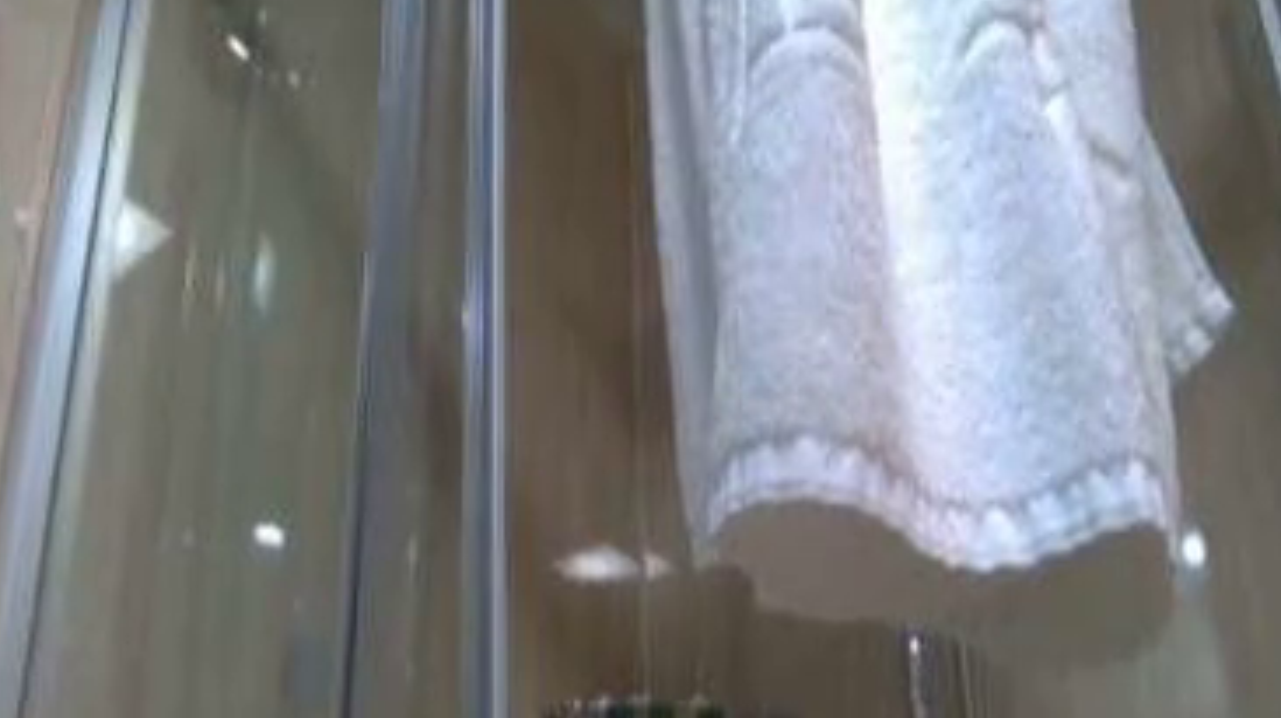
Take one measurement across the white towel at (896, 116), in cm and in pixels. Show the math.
Actual size ≈ 21.2 cm
Edges: (651, 127), (1137, 107)
Size in the image = √((1137 - 651)² + (127 - 107)²) = 486 px
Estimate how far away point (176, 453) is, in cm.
87.9
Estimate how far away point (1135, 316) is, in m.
0.410
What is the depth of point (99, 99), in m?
0.987
